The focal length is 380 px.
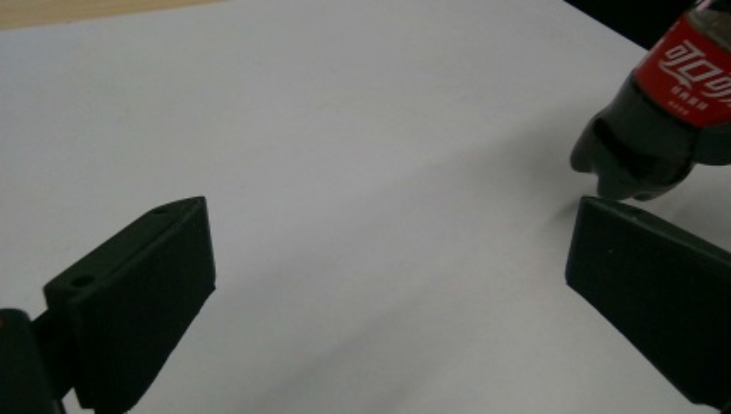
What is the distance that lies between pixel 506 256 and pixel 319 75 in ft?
0.69

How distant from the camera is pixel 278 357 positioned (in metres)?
0.19

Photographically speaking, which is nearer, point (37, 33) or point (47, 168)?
point (47, 168)

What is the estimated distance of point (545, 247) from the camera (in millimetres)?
260

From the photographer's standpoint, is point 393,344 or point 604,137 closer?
point 393,344

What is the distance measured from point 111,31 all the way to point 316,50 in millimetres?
168

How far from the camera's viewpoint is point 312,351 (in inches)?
7.54

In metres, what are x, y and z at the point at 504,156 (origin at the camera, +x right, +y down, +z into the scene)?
(0.114, -0.042, 0.308)

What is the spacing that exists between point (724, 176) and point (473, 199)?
0.27 meters

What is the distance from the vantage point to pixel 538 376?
0.21 metres

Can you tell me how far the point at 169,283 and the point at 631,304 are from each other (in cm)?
9.6

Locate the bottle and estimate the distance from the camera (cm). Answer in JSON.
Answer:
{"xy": [664, 112], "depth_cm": 20.4}

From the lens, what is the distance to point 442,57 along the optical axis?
0.38m

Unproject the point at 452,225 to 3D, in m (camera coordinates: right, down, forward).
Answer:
(0.059, 0.012, 0.256)

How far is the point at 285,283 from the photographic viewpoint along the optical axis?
0.686ft

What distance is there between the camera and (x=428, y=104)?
1.077ft

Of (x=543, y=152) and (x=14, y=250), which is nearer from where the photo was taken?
(x=14, y=250)

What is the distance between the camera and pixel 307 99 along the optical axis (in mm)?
302
